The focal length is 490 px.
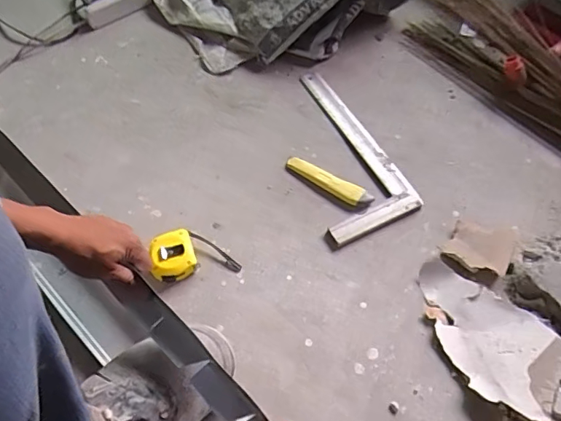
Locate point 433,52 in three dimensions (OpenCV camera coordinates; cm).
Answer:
(31.8, -33.0, 101.9)

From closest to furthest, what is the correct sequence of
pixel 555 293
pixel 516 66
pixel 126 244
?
pixel 126 244 < pixel 555 293 < pixel 516 66

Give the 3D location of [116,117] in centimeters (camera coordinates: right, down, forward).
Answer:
(-30.5, -17.3, 90.5)

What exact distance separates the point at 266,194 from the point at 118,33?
1.688 feet

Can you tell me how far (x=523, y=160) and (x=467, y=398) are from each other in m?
0.431

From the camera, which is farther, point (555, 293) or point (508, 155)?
point (508, 155)

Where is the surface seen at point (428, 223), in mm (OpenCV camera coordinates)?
(236, 22, 782)

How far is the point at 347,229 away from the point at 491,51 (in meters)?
0.530

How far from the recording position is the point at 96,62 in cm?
98.0

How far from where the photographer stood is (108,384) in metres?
0.562

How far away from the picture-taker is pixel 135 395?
21.87 inches

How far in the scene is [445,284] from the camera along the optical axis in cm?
71.4

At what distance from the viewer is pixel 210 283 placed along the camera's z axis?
0.721 metres

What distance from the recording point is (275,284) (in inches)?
28.48

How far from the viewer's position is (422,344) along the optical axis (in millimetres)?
677

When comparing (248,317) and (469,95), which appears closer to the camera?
(248,317)

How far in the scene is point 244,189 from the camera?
2.670 feet

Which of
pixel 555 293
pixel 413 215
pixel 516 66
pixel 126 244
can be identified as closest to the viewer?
pixel 126 244

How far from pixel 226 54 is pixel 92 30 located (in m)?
0.288

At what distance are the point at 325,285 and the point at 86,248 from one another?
13.42 inches

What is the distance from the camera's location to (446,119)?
0.910 metres

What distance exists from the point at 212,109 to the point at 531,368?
66.6 cm

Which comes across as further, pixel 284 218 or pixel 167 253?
pixel 284 218
